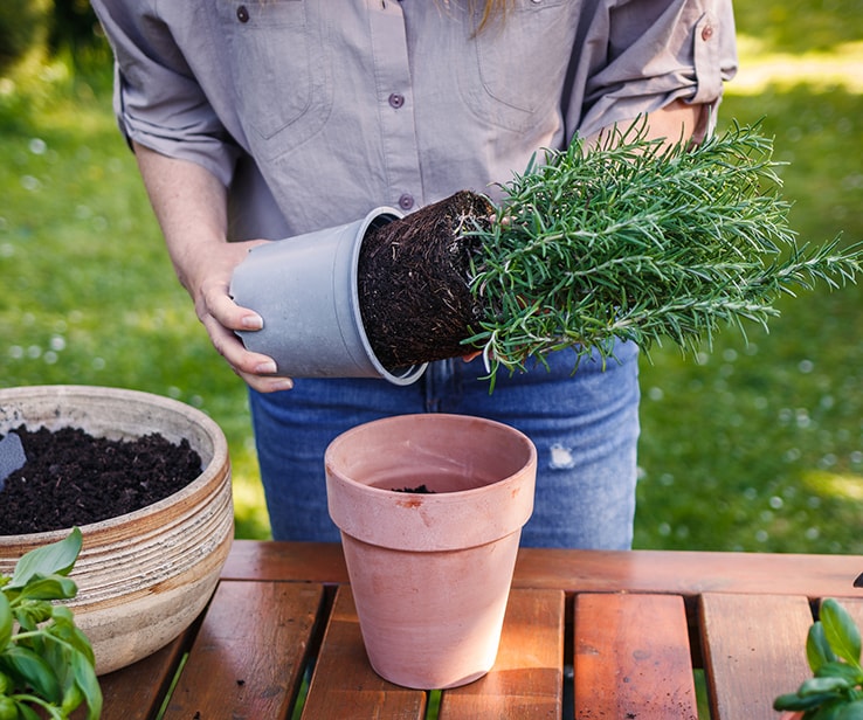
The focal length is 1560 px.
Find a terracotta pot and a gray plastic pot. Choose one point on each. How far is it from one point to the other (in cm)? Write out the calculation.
Terracotta pot: at (430, 540), depth ≈ 123.2 cm
Gray plastic pot: at (315, 303), depth ≈ 130.6 cm
Gap in the image plane ≈ 21.3 cm
Depth gap = 130.6 - 123.2 = 7.4 cm
Distance = √(gap in the image plane² + depth gap²) = √(21.3² + 7.4²) = 22.5 cm
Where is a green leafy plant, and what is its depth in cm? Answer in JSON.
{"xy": [639, 249], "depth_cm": 121.5}
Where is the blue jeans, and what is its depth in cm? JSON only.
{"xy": [520, 400], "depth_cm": 160.9}
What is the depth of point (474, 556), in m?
1.25
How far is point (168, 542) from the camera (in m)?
1.29
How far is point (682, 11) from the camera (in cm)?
147.3
